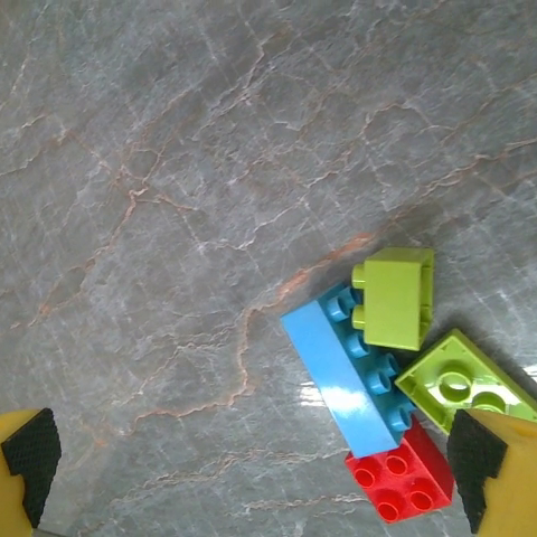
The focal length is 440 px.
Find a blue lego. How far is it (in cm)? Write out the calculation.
Location: (351, 374)
Endpoints: (315, 300), (395, 446)
Size in pixels = √((395 − 315)² + (446 − 300)²) = 166 px
Actual size ≈ 6.2 cm
Depth = focal length × actual size / size in pixels = 440 × 6.2 / 166 = 16.4 cm
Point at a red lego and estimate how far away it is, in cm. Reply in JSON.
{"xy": [406, 480], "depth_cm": 17.7}
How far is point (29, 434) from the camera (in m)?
0.082
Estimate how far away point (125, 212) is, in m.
0.252
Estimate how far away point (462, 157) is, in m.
0.162
